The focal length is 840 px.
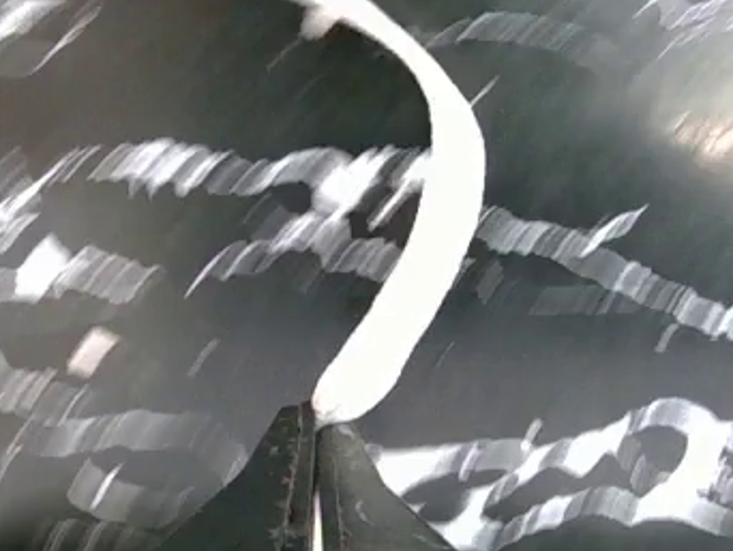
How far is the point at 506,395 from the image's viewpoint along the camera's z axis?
17.0 cm

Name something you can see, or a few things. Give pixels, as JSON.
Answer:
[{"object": "white lace", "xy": [436, 209]}]

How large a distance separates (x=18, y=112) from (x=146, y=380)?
6.2 cm

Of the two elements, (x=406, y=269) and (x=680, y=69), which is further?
(x=406, y=269)

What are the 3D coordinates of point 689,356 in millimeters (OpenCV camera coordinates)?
(61, 16, 160)

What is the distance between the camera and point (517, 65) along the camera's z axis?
0.14 meters

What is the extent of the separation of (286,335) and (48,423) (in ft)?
0.22

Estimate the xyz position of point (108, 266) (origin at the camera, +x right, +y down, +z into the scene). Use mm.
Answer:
(-54, -2, 173)

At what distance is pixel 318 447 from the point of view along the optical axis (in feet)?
0.39

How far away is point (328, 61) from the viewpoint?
0.15 meters

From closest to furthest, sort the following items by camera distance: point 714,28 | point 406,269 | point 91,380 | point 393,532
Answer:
1. point 393,532
2. point 714,28
3. point 406,269
4. point 91,380

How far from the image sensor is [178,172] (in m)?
0.16

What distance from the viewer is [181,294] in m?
0.17

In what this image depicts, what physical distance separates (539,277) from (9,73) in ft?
0.35

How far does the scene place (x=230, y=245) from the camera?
0.17m

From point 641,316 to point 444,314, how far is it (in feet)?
0.12

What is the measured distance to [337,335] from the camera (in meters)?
0.17

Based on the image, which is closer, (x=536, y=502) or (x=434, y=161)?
(x=434, y=161)
